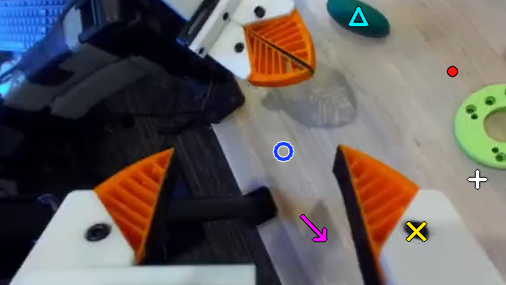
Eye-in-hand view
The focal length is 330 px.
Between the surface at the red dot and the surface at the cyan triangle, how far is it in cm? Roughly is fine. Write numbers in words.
Thirteen centimetres.
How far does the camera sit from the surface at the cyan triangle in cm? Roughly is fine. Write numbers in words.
Forty-two centimetres.
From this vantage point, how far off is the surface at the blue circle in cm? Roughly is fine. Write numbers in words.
Forty-seven centimetres.
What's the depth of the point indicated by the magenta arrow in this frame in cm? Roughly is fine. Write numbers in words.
Forty-two centimetres.
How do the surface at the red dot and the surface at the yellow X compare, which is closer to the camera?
The surface at the yellow X.
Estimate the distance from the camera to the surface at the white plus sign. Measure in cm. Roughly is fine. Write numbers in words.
Thirty-six centimetres.
